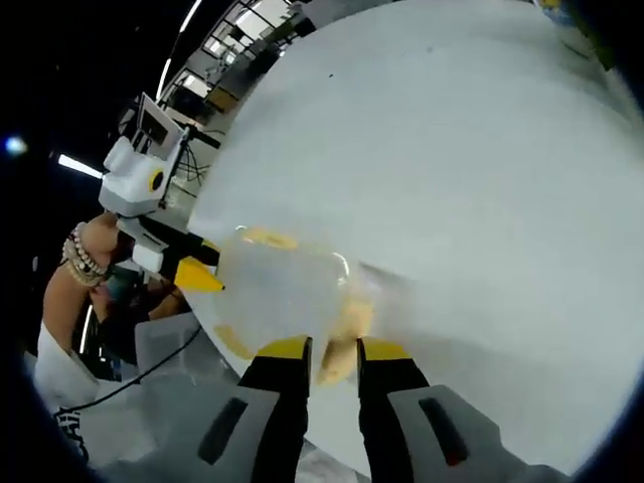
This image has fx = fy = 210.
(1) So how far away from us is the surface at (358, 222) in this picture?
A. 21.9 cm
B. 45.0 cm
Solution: A
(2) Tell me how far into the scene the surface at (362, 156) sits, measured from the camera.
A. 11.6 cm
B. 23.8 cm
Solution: B
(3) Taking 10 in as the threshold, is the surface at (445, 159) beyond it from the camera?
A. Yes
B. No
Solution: B
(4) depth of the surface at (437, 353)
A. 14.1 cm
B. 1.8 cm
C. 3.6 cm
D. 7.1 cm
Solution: A
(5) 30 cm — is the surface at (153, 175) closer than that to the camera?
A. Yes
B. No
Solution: A
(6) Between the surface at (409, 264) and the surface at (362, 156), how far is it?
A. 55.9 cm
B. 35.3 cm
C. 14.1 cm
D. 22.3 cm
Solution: C
